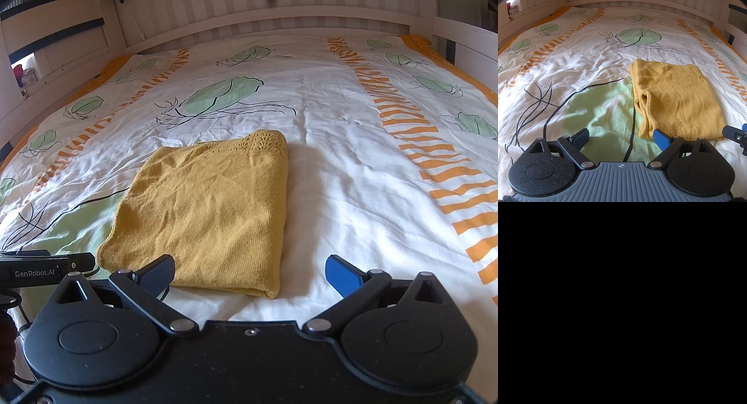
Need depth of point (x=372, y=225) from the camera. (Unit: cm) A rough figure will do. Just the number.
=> 19
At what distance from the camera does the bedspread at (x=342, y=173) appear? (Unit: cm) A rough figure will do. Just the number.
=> 26
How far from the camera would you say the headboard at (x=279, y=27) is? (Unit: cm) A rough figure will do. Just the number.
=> 102
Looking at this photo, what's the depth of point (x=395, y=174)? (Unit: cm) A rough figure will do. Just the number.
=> 23
